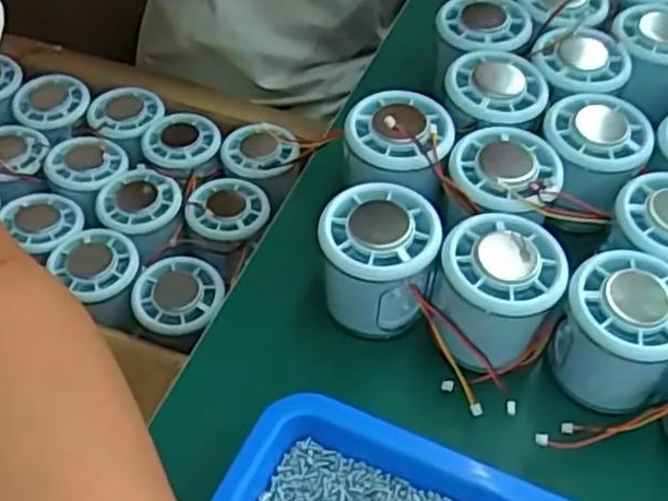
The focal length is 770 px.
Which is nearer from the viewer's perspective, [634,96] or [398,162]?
[398,162]

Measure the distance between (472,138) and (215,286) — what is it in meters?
0.198

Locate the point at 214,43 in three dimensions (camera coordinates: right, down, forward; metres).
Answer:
(-0.104, -0.180, 0.673)

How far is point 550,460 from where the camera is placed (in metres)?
0.368

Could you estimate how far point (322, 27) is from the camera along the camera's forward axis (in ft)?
2.298

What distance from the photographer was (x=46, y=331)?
1.015ft

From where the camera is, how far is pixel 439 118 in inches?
15.87

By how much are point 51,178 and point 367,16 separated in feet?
1.109

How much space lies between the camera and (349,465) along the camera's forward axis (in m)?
0.338

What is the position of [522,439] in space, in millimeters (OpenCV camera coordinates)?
(90, 90, 364)

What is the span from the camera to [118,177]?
55.1 centimetres

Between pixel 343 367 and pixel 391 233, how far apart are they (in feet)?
0.291

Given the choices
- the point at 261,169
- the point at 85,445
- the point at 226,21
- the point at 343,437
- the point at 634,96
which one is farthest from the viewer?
the point at 226,21

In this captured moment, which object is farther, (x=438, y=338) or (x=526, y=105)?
(x=526, y=105)

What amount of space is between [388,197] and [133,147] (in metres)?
0.292

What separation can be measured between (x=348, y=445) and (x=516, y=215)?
132 millimetres

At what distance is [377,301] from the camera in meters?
0.359

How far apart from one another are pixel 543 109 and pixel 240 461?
238mm

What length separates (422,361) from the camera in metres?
0.379

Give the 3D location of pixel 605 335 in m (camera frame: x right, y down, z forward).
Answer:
(0.116, 0.037, 0.327)

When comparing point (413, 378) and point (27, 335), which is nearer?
point (27, 335)

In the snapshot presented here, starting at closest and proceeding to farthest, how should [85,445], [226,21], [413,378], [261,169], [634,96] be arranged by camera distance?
[85,445], [413,378], [634,96], [261,169], [226,21]

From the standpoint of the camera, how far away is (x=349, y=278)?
351 mm
